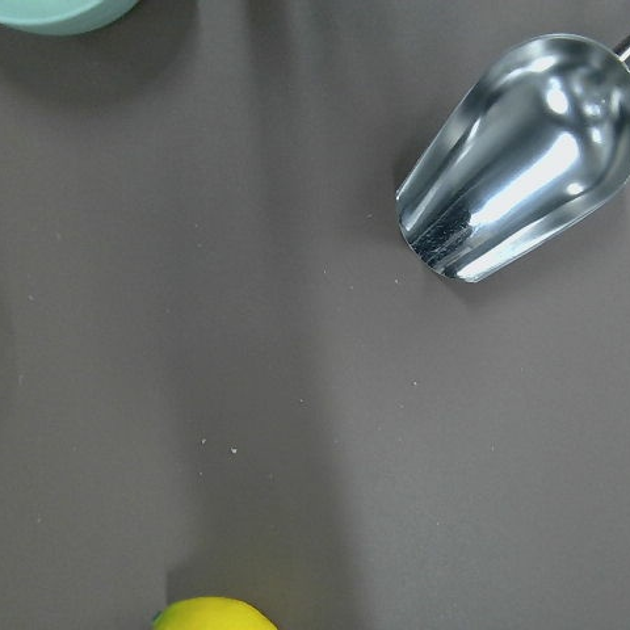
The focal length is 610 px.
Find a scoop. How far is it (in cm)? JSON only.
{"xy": [526, 158], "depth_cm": 34.1}
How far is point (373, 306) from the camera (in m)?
0.370
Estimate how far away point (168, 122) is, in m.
0.369
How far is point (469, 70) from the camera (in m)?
0.367
